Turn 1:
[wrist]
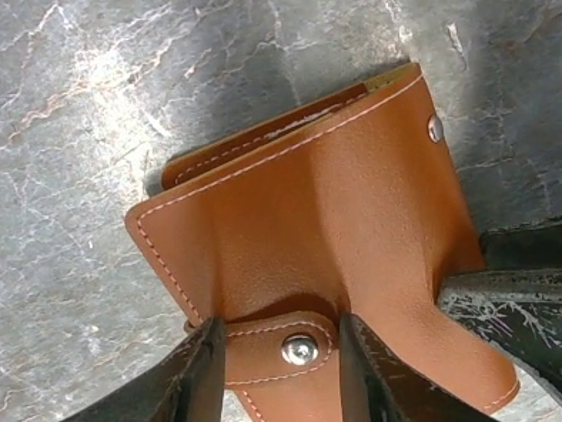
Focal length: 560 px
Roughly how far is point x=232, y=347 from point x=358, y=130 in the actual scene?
6.6 centimetres

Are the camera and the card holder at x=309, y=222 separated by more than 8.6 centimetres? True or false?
true

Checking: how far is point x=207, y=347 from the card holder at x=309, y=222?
4.0 centimetres

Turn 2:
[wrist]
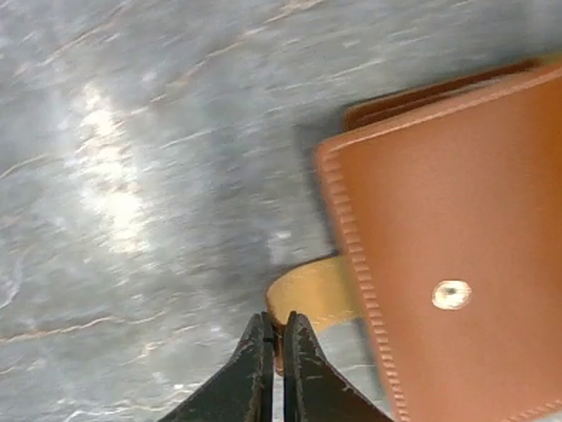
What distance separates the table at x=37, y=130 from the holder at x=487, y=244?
12.8 centimetres

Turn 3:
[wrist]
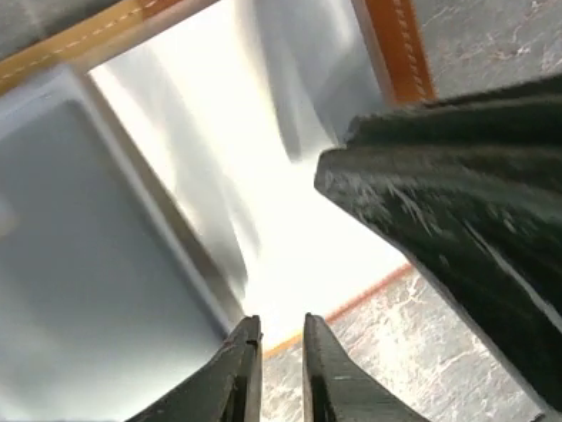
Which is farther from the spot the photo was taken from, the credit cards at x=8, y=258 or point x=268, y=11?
point x=268, y=11

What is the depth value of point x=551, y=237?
9.4 centimetres

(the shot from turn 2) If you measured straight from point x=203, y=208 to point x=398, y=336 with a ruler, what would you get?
6.7 centimetres

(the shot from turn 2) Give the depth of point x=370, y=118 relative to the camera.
15.9 centimetres

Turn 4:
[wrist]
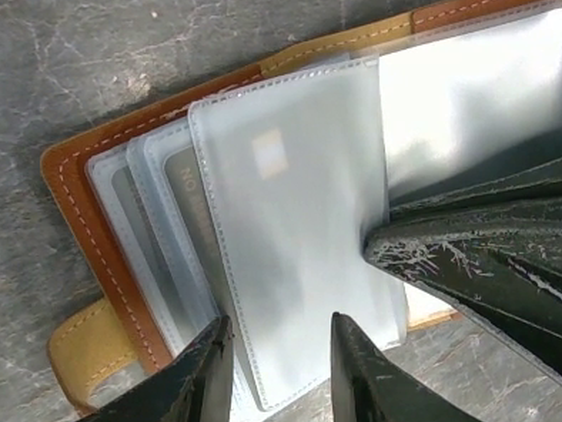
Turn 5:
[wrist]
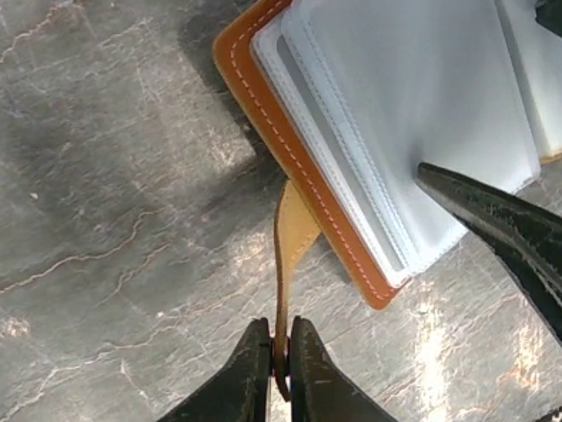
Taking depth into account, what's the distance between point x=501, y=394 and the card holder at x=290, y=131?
17.6 centimetres

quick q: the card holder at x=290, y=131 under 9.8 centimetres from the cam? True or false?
false

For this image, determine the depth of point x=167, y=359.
17.2 centimetres

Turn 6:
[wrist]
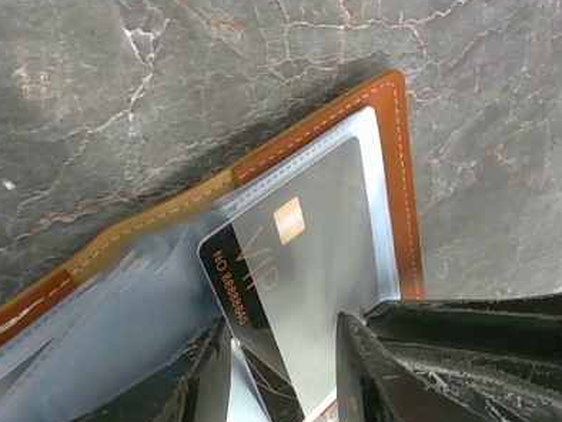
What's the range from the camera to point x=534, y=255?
26.1 centimetres

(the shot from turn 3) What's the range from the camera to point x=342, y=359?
11.0 centimetres

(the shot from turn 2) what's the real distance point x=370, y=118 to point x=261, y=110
3.0 centimetres

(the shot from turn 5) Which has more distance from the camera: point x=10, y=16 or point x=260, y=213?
point x=260, y=213

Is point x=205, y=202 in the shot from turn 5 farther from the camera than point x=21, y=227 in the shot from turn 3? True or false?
true

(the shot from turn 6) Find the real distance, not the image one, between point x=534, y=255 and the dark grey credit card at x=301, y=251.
16.1 centimetres

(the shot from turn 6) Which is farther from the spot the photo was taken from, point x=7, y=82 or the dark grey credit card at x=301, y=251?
the dark grey credit card at x=301, y=251

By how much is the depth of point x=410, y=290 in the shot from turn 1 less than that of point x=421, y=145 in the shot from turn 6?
3.6 centimetres

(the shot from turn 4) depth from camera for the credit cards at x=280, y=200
14.7 centimetres

